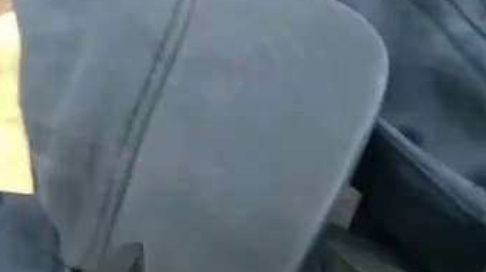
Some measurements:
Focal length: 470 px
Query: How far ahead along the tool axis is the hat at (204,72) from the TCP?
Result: 46 mm
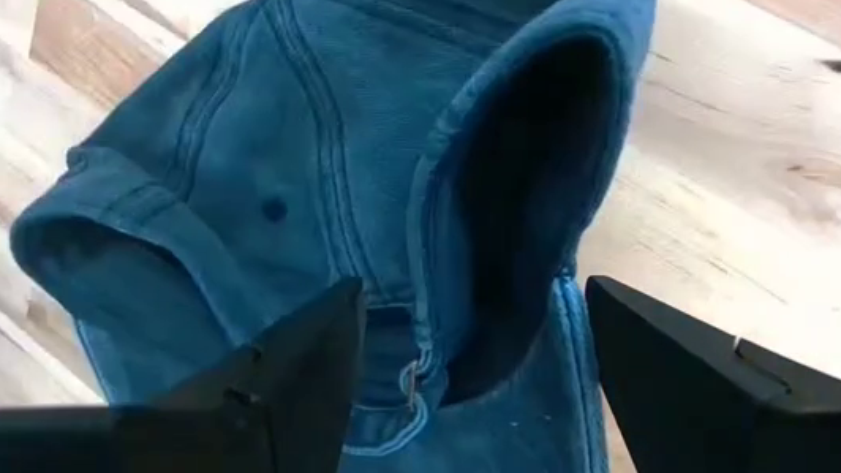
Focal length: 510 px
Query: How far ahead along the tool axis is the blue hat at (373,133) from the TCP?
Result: 46 mm
